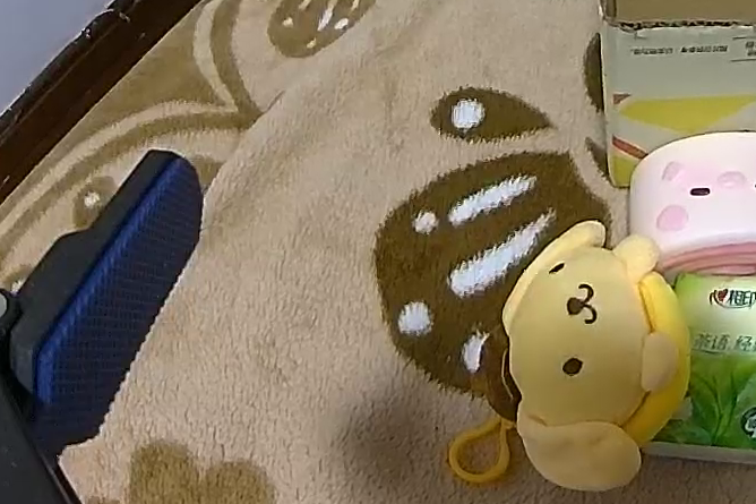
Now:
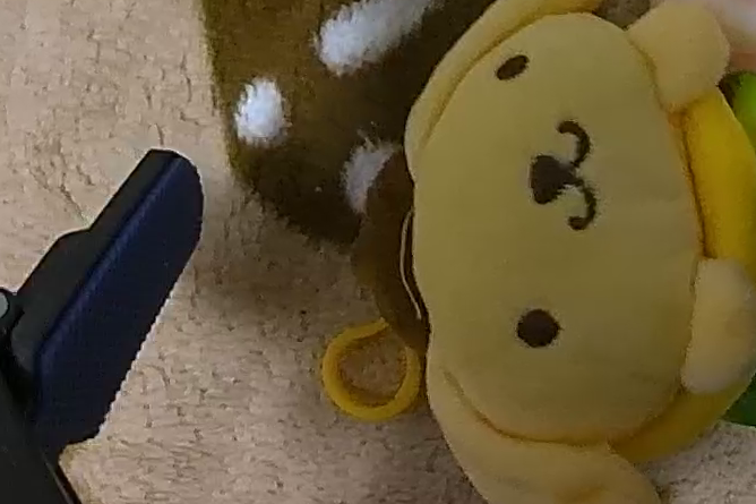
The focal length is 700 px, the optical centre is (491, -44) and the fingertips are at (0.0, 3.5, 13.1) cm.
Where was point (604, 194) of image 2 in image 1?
[600, 309]
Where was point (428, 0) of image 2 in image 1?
[509, 259]
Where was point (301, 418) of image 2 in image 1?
[431, 492]
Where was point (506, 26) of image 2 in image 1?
[551, 256]
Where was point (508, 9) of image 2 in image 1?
[551, 250]
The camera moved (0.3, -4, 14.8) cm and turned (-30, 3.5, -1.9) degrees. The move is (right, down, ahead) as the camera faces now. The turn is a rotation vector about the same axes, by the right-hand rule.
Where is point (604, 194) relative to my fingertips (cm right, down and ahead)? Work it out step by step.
Same point in image 1: (600, 309)
Lens distortion: too large to triangulate
Depth by eye: about 10.5 cm
Right of the camera: about 1.8 cm
Down from the camera: about 3.8 cm
Offset = (right, down, depth) - fingertips = (1.8, 3.8, 10.5) - (0.0, 3.5, 13.1) = (1.8, 0.3, -2.6) cm
Between the fingers? maybe
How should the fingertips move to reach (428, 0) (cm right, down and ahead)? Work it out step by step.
Same point in image 1: (509, 259)
Lens distortion: too large to triangulate
Depth by eye: about 17.4 cm
Right of the camera = (x - centre x) * depth / focal length = (428 - 491) * 17.4 / 700 = -1.6 cm
Down from the camera = (y - centre y) * depth / focal length = (0 - (-44)) * 17.4 / 700 = 1.1 cm
Offset = (right, down, depth) - fingertips = (-1.6, 1.1, 17.4) - (0.0, 3.5, 13.1) = (-1.6, -2.4, 4.3) cm
Between the fingers? no
